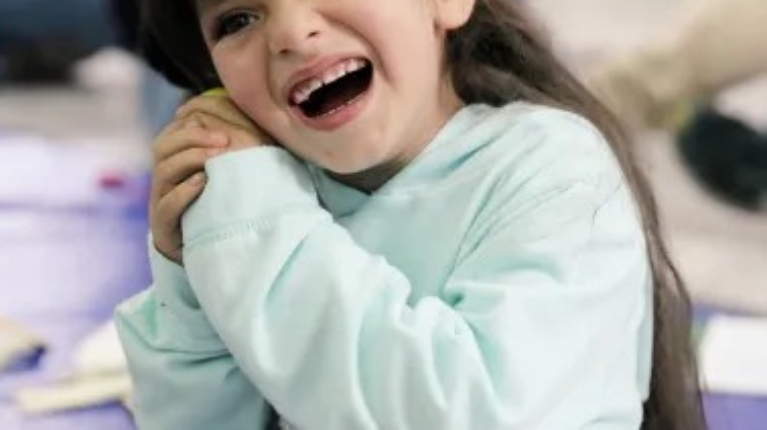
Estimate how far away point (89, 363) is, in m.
2.003
